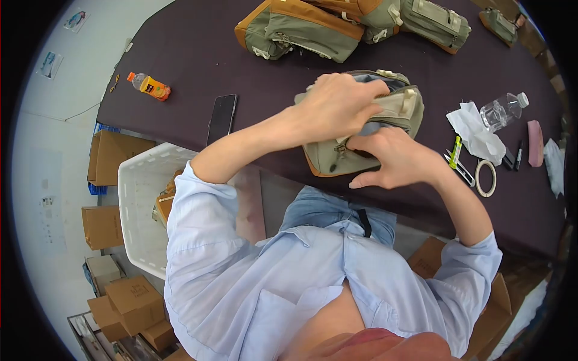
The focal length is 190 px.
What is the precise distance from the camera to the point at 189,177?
251 millimetres

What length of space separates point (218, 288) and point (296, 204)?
1.399ft

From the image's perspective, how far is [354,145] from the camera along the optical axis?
0.243 meters

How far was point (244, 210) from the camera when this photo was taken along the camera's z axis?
926 mm

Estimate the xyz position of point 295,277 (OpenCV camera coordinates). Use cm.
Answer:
(-0.2, 12.0, 20.4)

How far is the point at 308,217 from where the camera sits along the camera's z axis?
0.540m

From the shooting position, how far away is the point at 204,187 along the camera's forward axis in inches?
10.00

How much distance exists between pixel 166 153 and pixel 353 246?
33.46 inches

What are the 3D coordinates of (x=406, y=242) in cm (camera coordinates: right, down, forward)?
(73.9, 43.1, 103.7)

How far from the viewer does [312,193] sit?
1.915 ft

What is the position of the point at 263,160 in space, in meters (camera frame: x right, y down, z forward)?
(-0.112, -0.063, 0.616)

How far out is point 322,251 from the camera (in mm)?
249

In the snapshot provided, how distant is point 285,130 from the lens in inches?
7.97

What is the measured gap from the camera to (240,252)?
263 millimetres
